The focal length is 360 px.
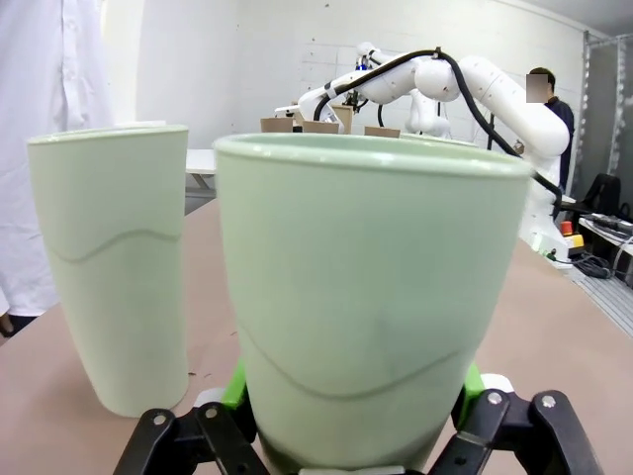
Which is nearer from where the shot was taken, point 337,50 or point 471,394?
point 471,394

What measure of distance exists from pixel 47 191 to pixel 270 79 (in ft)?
11.614

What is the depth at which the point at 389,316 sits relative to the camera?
0.208ft

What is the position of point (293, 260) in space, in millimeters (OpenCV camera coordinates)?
(-4, 3, 62)

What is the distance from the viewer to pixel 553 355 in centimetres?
25.6

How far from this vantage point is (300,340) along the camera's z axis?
69 mm

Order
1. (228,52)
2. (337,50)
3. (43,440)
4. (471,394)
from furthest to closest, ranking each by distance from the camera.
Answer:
(337,50) → (228,52) → (43,440) → (471,394)

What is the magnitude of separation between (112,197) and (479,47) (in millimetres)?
3972

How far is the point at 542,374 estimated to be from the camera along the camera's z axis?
0.767ft

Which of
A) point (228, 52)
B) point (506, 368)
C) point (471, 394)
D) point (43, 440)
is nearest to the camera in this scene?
point (471, 394)

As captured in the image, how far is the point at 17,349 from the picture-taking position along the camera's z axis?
0.677 feet

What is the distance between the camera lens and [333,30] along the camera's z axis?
3.131 meters

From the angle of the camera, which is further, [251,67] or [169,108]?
[251,67]

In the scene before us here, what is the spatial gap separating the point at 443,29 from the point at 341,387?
392.1 centimetres

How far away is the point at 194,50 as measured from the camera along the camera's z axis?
85.54 inches

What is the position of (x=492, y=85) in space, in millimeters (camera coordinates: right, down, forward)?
(435, -394, 762)

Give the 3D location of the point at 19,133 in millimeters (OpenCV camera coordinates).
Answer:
(-414, -154, 355)

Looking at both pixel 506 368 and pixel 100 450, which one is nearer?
pixel 100 450

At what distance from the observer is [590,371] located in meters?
0.230

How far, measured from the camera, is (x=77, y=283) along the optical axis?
0.139 metres

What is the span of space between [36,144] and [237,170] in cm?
11.8

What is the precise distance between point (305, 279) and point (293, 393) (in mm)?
32

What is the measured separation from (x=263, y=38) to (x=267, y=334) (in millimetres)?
3714
